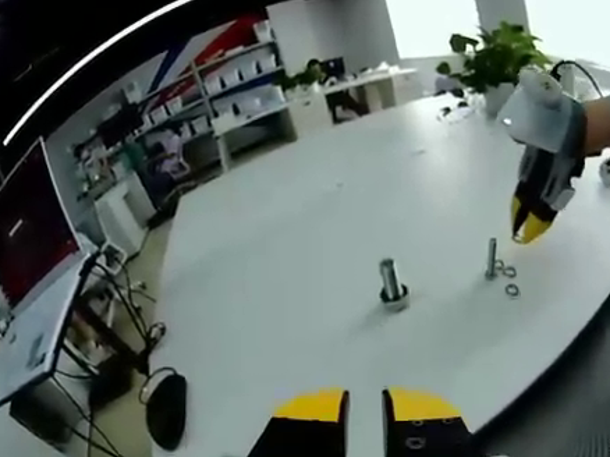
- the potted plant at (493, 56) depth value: 2.4ft
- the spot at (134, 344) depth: 6.0ft
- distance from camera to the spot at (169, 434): 1.0ft
